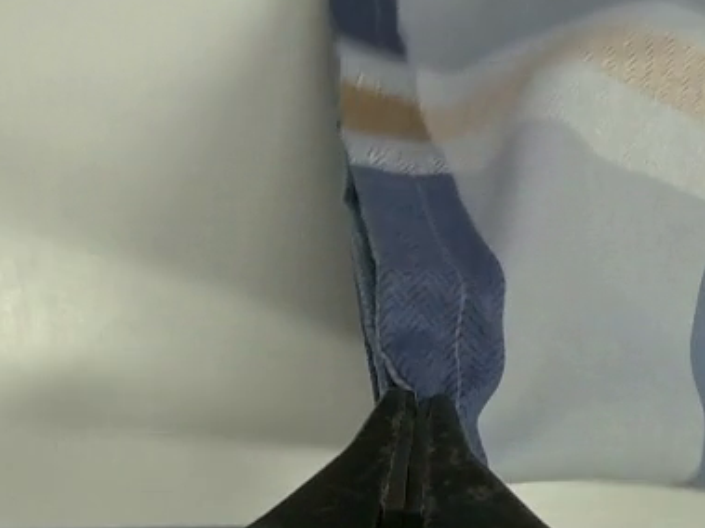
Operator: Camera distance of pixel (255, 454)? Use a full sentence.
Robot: The camera depth at pixel (255, 454) is 270 millimetres.
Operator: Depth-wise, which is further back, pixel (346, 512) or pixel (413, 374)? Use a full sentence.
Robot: For pixel (346, 512) versus pixel (413, 374), the deeper object is pixel (413, 374).
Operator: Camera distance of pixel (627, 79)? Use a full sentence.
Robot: Measured from the camera, pixel (627, 79) is 274 millimetres away.
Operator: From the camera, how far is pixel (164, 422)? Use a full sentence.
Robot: Pixel (164, 422) appears at a camera distance of 263 millimetres.
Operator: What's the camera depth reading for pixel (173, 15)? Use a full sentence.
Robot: The distance between the lens and pixel (173, 15) is 286 millimetres.
